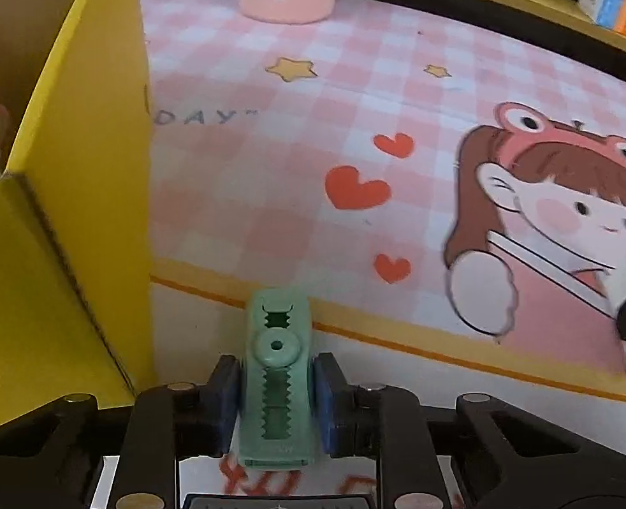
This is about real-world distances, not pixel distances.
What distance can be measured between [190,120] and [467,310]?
0.19m

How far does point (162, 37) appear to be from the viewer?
35.1 cm

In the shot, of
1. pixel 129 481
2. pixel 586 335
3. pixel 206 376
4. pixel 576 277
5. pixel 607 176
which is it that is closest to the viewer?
pixel 129 481

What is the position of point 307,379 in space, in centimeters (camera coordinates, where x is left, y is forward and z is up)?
(0.1, 14.1, -3.8)

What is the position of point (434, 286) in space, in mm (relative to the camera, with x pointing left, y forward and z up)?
(-55, 211, -14)

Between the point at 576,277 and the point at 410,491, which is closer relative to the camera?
the point at 410,491

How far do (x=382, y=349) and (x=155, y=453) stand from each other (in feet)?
0.42

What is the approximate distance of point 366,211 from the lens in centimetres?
23.7

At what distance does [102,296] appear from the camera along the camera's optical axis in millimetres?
104

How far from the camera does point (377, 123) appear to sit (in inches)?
11.37

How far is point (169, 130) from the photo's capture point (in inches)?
10.57

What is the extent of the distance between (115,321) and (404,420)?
0.07 m

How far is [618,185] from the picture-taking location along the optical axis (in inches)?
10.97

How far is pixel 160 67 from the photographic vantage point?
0.32 meters

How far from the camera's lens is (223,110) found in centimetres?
28.5

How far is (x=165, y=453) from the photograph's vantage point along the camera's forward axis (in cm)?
7.2

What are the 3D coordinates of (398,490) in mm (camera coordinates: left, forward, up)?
(-13, 65, -35)

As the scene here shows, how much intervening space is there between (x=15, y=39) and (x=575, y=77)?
0.45 m

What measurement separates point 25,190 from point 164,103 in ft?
0.80

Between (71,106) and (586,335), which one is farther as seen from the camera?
(586,335)

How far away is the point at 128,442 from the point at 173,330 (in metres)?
0.11

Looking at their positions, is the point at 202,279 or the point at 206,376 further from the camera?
the point at 202,279

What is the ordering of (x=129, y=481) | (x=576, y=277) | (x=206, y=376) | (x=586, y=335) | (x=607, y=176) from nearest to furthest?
1. (x=129, y=481)
2. (x=206, y=376)
3. (x=586, y=335)
4. (x=576, y=277)
5. (x=607, y=176)
